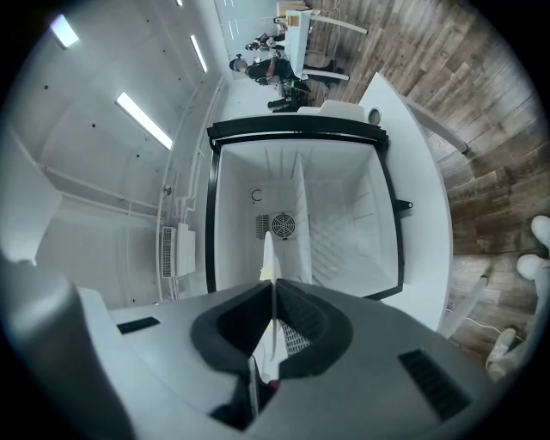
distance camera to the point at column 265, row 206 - 46.2 cm.
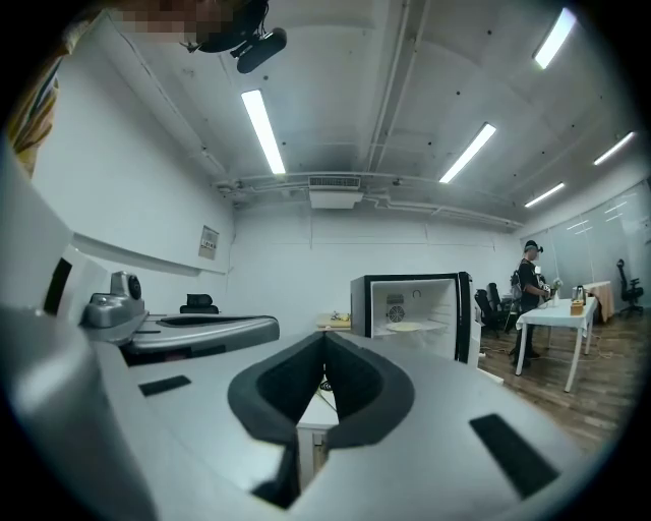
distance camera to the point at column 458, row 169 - 161.2 cm.
